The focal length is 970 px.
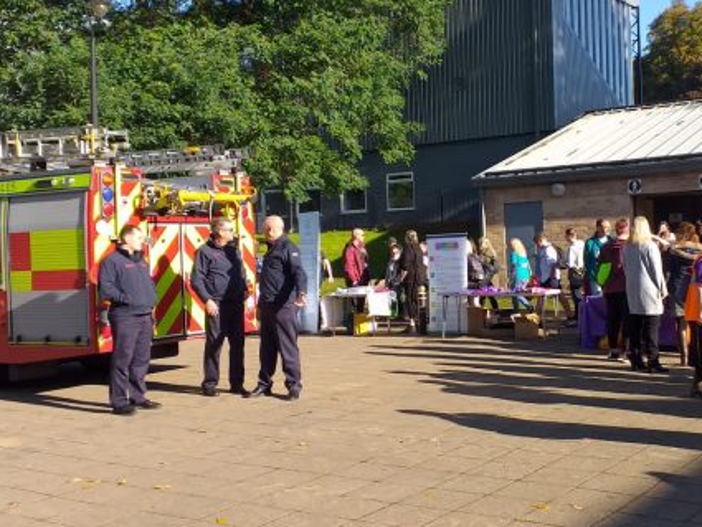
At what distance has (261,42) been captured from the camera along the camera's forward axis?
2036 centimetres

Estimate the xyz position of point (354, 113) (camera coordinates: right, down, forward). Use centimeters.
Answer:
(8, -340, 2191)

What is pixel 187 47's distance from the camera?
1919 centimetres

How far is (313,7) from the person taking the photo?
2145cm

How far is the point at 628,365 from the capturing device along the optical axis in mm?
11325

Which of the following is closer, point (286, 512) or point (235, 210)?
point (286, 512)

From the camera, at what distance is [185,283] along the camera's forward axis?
1121cm

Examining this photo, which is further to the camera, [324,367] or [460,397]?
[324,367]

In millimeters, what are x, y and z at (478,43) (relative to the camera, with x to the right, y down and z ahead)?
(3772, -6513, 28418)

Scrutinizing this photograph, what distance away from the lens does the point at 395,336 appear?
16.6 m

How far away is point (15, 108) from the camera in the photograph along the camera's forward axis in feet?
61.8

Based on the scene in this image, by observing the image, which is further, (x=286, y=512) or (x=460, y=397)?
(x=460, y=397)

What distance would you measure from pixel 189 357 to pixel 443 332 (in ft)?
13.6

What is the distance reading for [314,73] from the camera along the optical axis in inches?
823

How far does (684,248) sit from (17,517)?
743cm

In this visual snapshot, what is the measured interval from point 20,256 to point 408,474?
5.85 meters

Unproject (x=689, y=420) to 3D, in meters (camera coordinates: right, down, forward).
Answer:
(2.82, 1.31, 7.91)

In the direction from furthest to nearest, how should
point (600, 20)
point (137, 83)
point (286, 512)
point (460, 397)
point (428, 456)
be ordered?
point (600, 20), point (137, 83), point (460, 397), point (428, 456), point (286, 512)

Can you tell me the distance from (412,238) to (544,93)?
12072 mm

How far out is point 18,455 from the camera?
789 centimetres

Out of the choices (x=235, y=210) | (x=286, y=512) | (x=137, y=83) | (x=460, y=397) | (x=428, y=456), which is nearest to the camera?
(x=286, y=512)

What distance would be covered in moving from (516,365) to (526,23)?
1786cm

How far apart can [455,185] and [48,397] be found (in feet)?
66.0
